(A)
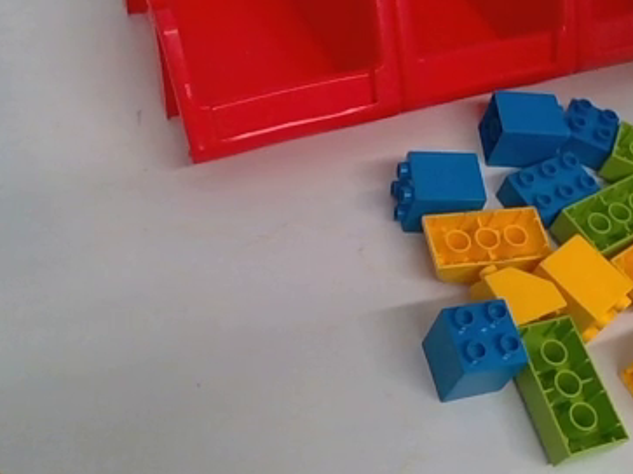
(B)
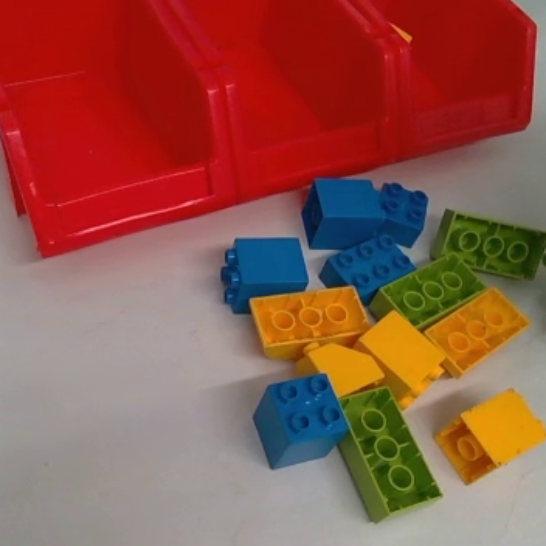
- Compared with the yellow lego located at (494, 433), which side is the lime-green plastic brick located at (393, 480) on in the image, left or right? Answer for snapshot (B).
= left
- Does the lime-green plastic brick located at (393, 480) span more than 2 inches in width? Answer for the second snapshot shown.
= Nope.
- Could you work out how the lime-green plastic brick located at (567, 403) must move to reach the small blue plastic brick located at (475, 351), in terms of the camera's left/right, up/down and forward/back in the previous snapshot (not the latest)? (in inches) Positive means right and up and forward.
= (-1.8, 1.1, -0.7)
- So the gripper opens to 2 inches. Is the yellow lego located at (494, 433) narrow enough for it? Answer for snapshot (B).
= Yep.
